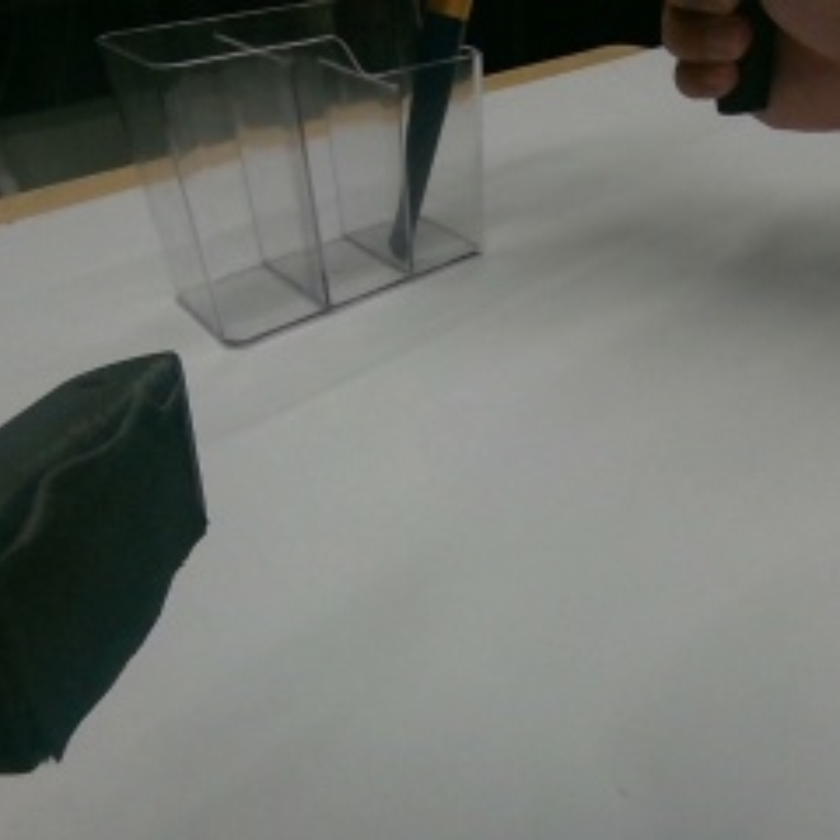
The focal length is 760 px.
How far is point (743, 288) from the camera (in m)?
0.33
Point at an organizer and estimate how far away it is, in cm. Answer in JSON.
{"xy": [274, 131], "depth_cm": 25.7}
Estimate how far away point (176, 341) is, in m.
0.30
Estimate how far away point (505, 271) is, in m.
0.34
